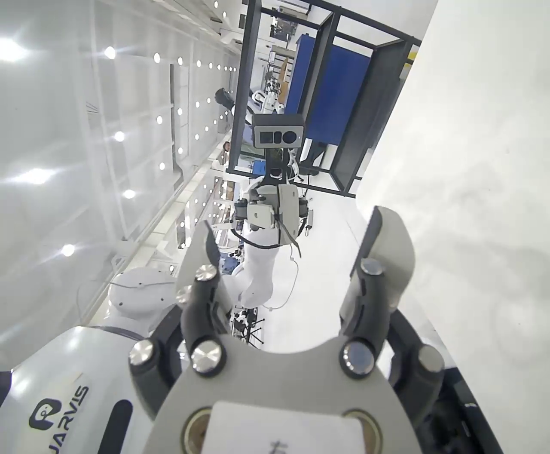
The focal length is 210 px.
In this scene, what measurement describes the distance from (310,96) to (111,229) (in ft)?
16.324

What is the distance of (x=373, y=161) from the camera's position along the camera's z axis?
52.8 centimetres

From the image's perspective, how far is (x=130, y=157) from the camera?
419.1 cm

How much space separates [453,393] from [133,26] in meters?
5.830

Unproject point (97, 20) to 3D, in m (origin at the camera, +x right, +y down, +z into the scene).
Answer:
(-2.871, -3.005, 2.646)

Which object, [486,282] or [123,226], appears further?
[123,226]

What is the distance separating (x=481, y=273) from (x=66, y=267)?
5.121m

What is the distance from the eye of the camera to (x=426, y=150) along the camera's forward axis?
0.364 meters

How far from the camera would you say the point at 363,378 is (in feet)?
0.176

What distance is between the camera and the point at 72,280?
11.139 feet

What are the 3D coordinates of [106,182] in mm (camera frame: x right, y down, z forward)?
(-3484, -720, 3759)

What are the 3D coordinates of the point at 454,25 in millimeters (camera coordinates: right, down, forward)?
(292, -337, 328)

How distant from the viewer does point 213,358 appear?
0.187ft

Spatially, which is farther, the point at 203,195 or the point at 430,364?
the point at 203,195

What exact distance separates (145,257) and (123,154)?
229.9cm

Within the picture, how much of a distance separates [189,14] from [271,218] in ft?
20.957

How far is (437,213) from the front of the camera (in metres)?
0.323

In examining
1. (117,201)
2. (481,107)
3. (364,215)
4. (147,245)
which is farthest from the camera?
(147,245)

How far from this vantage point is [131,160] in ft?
13.939

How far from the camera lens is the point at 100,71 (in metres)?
3.006

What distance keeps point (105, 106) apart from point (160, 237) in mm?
2950

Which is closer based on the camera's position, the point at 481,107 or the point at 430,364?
the point at 430,364

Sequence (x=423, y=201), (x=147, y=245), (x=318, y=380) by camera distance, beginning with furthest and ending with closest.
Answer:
1. (x=147, y=245)
2. (x=423, y=201)
3. (x=318, y=380)
